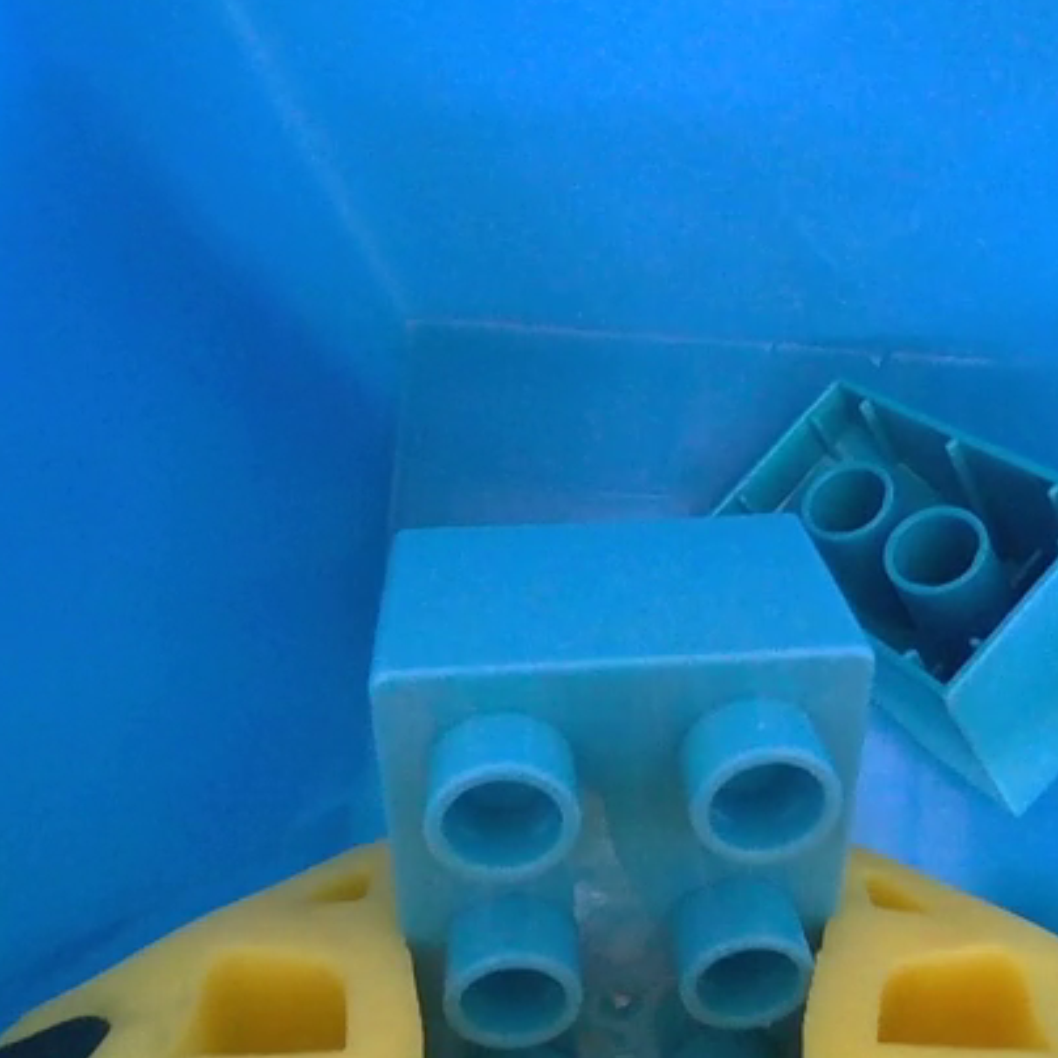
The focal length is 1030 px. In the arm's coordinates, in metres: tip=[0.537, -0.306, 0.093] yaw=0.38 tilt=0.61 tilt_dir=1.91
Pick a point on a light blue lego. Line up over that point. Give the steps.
Light blue lego: pixel (611, 690)
Going straight down, the gripper lands at: (611, 917)
Offset right in the picture ≈ -0.001 m
Offset up in the picture ≈ 0.020 m
Picture right, in the arm's axes = (cos(yaw), sin(yaw)) = (cos(0.38), sin(0.38)) = (0.929, 0.371)
Picture up, in the arm's axes = (-sin(yaw), cos(yaw)) = (-0.371, 0.929)
Move = offset right × picture right + offset up × picture up = -0.001 × (0.929, 0.371) + 0.020 × (-0.371, 0.929) = (-0.008, 0.018) m
Target = tip + move = (0.537, -0.306) + (-0.008, 0.018) = (0.529, -0.288) m
Distance to move = √((-0.008)² + 0.018²) = 0.01970 m
Lined up already (within 0.02 m)? 0.01970 < 0.02, so yes
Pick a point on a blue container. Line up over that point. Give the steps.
Blue container: pixel (61, 559)
Going straight down, the gripper lands at: (611, 917)
Offset right in the picture ≈ -0.039 m
Offset up in the picture ≈ 0.029 m
Picture right, in the arm's axes = (cos(yaw), sin(yaw)) = (cos(0.38), sin(0.38)) = (0.929, 0.371)
Picture up, in the arm's axes = (-sin(yaw), cos(yaw)) = (-0.371, 0.929)
Move = offset right × picture right + offset up × picture up = -0.039 × (0.929, 0.371) + 0.029 × (-0.371, 0.929) = (-0.047, 0.012) m
Target = tip + move = (0.537, -0.306) + (-0.047, 0.012) = (0.490, -0.294) m
Distance to move = √((-0.047)² + 0.012²) = 0.049 m
Lined up already (within 0.02 m)? 0.049 ≥ 0.02, so no
